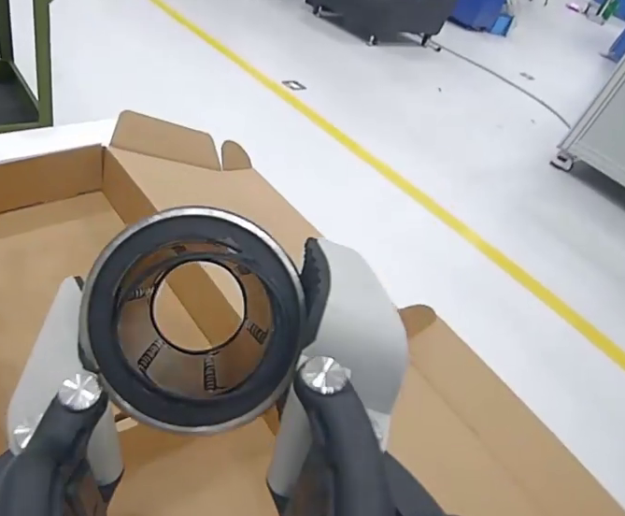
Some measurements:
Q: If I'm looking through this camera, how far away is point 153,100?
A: 1.94 metres
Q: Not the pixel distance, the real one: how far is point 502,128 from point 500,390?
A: 2.91 metres
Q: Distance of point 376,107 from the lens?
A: 2.68 metres
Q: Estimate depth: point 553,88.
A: 4.39 metres
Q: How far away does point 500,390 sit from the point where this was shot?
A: 0.52 metres
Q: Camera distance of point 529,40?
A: 5.70 metres
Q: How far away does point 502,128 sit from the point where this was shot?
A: 3.09 metres
